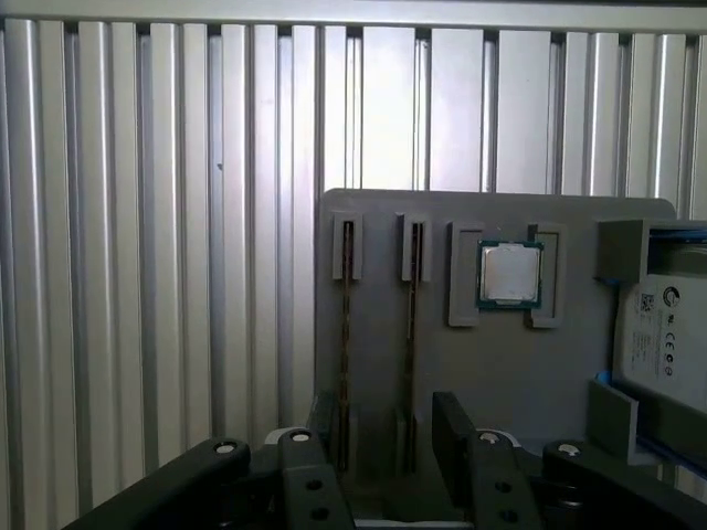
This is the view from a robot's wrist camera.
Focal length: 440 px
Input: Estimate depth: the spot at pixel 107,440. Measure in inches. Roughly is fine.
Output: Around 10 inches
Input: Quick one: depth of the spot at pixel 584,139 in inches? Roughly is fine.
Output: Around 10 inches
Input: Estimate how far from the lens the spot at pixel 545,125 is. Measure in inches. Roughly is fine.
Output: Around 10 inches
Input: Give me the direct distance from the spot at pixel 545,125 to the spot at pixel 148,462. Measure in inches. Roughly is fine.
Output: Around 12 inches
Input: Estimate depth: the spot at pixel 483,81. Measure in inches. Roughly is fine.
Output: Around 10 inches
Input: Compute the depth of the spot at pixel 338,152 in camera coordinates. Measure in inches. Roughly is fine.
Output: Around 10 inches
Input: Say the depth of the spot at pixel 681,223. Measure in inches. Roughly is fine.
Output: Around 8 inches
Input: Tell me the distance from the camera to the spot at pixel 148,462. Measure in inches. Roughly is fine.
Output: Around 10 inches
